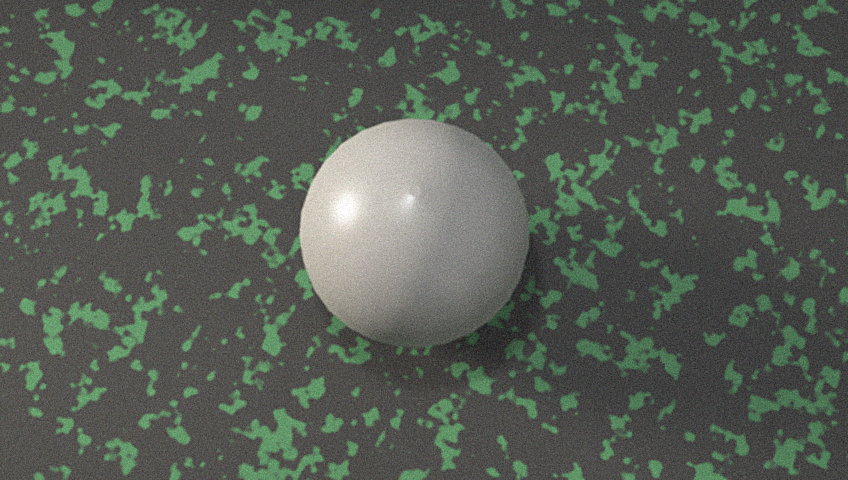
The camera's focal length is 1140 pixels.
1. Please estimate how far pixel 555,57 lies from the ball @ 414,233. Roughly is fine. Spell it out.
Thirteen centimetres.
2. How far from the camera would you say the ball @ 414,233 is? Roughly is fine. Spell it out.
Thirty-two centimetres.
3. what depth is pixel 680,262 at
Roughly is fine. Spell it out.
Forty centimetres.
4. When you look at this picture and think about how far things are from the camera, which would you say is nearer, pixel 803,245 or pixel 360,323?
Pixel 360,323.
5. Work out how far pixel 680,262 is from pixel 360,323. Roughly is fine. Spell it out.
Twelve centimetres.
